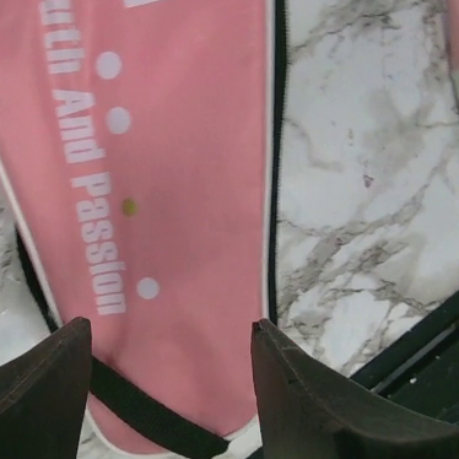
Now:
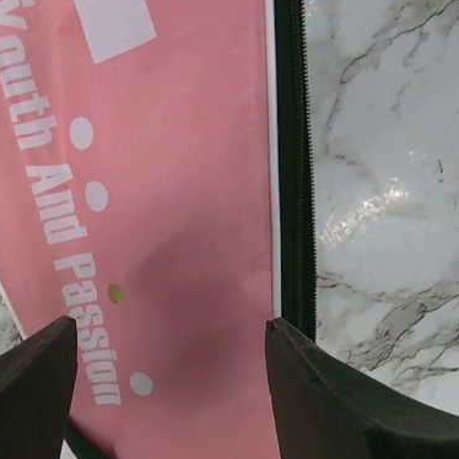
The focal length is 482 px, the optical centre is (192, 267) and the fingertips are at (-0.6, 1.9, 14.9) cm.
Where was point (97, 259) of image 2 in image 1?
[112, 178]
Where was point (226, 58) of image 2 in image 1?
[234, 18]
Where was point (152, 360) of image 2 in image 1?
[159, 267]
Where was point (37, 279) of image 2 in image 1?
[52, 195]
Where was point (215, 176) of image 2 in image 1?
[220, 111]
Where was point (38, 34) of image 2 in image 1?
out of view
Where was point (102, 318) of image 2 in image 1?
[111, 232]
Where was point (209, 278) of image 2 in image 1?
[210, 197]
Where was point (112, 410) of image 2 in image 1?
[115, 319]
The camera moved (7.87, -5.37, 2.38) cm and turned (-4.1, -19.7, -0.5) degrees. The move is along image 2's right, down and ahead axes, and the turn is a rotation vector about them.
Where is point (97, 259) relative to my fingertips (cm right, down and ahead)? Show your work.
Match in image 1: (112, 178)
Lens distortion: small
Without the rotation = (112, 178) rotated by (4.1, 19.7, 0.5) degrees = (280, 141)
Parallax in x = 280 − 97 = 183 px
Pixels from centre = 280 − 192 = 88 px
Depth = (focal length × move right − pixels from centre × move ahead) ÷ parallax = (482 × 7.87 − 88 × 2.38) ÷ 183 = (3793.34 − 209.44) ÷ 183 = 3583.9 ÷ 183 = 19.6 cm
Right of the camera = (x − centre x) × depth ÷ focal length = (97 − 192) × 19.6 ÷ 482 = -3.9 cm
Down from the camera = (y − centre y) × depth ÷ focal length = (259 − 267) × 19.6 ÷ 482 = -0.3 cm
Offset = (right, down, depth) − fingertips = (-3.9, -0.3, 19.6) − (-0.6, 1.9, 14.9) = (-3.3, -2.2, 4.7) cm
Is that point where the fingertips would close? no
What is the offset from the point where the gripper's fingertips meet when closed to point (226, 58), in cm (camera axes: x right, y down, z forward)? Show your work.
Match in image 1: (234, 18)
Lens distortion: small
Without the rotation = (234, 18) rotated by (4.1, 19.7, 0.5) degrees = (422, -54)
Parallax in x = 422 − 226 = 196 px
Pixels from centre = 422 − 192 = 230 px
Depth = (focal length × move right − pixels from centre × move ahead) ÷ parallax = (482 × 7.87 − 230 × 2.38) ÷ 196 = (3793.34 − 547.4) ÷ 196 = 3245.94 ÷ 196 = 16.6 cm
Right of the camera = (x − centre x) × depth ÷ focal length = (226 − 192) × 16.6 ÷ 482 = 1.2 cm
Down from the camera = (y − centre y) × depth ÷ focal length = (58 − 267) × 16.6 ÷ 482 = -7.2 cm
Offset = (right, down, depth) − fingertips = (1.2, -7.2, 16.6) − (-0.6, 1.9, 14.9) = (1.8, -9.1, 1.7) cm
Is that point where the fingertips would close? no
